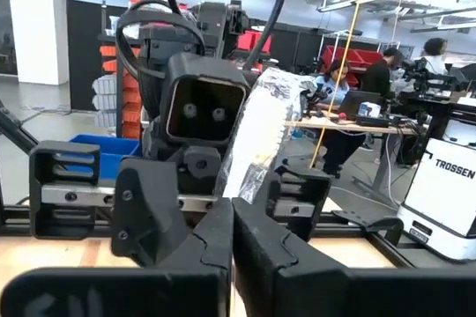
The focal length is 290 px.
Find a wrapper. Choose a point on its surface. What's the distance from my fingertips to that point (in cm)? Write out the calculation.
Where the fingertips would meet: pixel (229, 207), depth: about 10.9 cm
Wrapper: pixel (273, 106), depth: about 13.4 cm
Forward = object depth - fingertip depth = 13.4 - 10.9 = 2.5 cm
Right of the fingertips: about 2.4 cm
Down from the fingertips: about -4.3 cm
Distance = sqrt(forward^2 + right^2 + down^2) = sqrt(2.5^2 + 2.4^2 + (-4.3)^2) = 5.5 cm
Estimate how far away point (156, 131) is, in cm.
18.6
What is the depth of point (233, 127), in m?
0.18
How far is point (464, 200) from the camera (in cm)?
194.2
